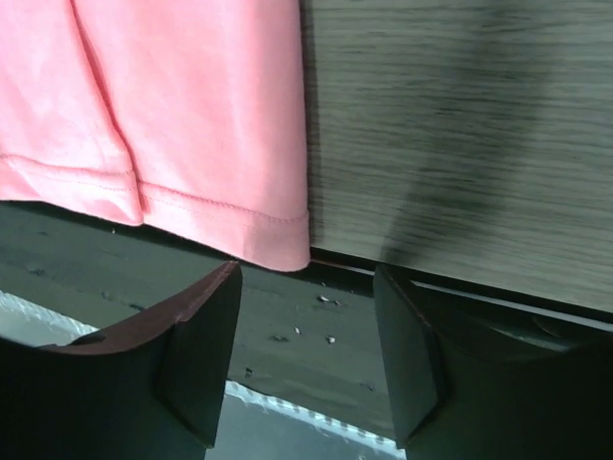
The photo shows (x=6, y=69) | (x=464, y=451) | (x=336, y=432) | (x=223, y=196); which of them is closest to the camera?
(x=464, y=451)

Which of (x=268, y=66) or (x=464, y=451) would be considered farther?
(x=268, y=66)

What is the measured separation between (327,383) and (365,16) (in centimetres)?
17.7

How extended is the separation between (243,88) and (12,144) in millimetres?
141

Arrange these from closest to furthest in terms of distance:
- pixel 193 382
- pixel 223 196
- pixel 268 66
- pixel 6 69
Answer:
1. pixel 193 382
2. pixel 268 66
3. pixel 223 196
4. pixel 6 69

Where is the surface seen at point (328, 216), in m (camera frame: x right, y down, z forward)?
(0.008, -0.005, 0.147)

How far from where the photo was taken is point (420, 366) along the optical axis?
3.49 inches

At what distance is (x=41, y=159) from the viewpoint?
0.609 feet

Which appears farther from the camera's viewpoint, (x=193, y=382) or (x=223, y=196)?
(x=223, y=196)

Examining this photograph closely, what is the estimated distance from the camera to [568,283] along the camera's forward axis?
122mm

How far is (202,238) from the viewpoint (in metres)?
0.168

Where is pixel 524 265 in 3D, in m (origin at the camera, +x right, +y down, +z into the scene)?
(0.070, 0.011, 0.125)

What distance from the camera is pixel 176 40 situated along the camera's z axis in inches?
5.08

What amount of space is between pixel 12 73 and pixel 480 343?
21.1cm

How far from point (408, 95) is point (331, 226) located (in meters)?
0.057

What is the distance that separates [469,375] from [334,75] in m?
0.088

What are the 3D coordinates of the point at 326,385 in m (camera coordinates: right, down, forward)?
(0.011, 0.084, 0.213)

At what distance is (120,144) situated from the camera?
0.161m

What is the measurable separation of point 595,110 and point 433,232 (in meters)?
0.056

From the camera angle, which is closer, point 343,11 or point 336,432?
point 343,11

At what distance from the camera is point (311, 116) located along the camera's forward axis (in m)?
0.126

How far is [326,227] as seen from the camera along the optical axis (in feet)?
0.493

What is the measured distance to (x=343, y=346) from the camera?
0.188 meters
